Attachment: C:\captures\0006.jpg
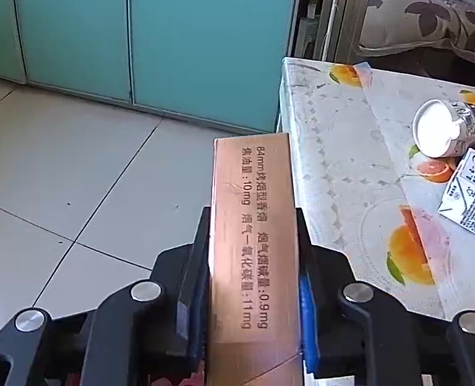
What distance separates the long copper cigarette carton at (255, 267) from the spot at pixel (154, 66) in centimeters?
95.5 cm
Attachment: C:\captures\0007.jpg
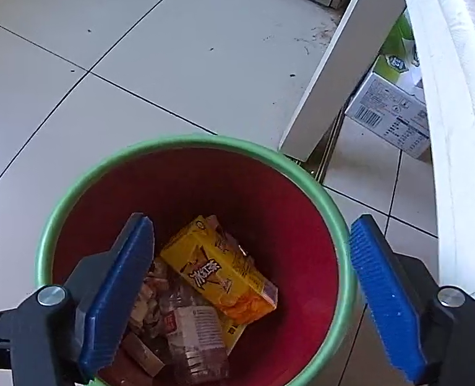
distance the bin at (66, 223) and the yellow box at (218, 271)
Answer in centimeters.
18.1 cm
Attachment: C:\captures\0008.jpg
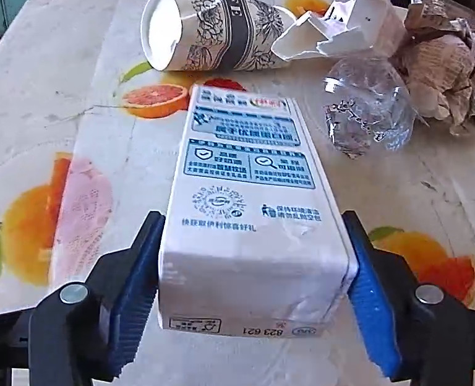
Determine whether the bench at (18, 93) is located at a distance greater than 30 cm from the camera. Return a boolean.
false
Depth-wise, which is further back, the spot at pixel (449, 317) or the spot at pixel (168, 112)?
the spot at pixel (168, 112)
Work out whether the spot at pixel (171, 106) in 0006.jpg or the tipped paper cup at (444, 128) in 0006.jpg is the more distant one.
the spot at pixel (171, 106) in 0006.jpg
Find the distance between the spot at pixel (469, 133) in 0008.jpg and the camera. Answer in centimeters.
25.1 cm
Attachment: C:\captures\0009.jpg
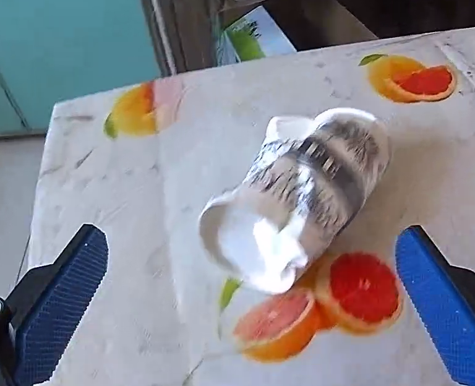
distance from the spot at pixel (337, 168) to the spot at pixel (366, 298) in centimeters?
6.1 cm
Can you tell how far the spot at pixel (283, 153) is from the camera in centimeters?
15.4 cm
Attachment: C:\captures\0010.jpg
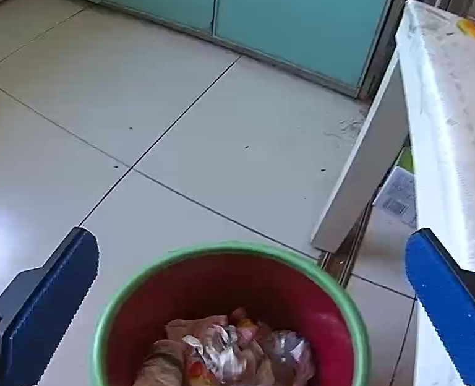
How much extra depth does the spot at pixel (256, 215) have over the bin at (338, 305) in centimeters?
37.2 cm
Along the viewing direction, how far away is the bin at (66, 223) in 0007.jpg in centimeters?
28.6 cm
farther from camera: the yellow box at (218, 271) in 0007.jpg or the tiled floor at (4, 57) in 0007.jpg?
the tiled floor
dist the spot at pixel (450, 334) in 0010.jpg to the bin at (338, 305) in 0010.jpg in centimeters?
27.0 cm
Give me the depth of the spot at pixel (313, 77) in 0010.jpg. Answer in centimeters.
93.7 cm
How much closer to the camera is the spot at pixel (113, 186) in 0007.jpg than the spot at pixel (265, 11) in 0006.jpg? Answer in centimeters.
45.4 cm
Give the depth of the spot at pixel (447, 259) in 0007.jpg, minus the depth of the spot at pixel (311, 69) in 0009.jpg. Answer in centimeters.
-11.8 cm
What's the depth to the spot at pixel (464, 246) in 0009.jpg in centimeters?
16.6 cm
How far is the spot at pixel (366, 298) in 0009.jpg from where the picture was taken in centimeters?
16.0 cm
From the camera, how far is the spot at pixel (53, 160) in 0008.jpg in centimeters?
17.8 cm
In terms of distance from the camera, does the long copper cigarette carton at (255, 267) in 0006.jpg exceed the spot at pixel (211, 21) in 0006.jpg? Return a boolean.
false
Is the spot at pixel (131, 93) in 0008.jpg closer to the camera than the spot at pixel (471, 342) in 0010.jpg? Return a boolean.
false
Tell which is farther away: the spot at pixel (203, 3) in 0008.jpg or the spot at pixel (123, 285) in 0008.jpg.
the spot at pixel (203, 3) in 0008.jpg
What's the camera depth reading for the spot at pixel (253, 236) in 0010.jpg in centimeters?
68.4 cm
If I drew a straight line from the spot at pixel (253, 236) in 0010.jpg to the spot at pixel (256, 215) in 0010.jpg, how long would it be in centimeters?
4.6 cm
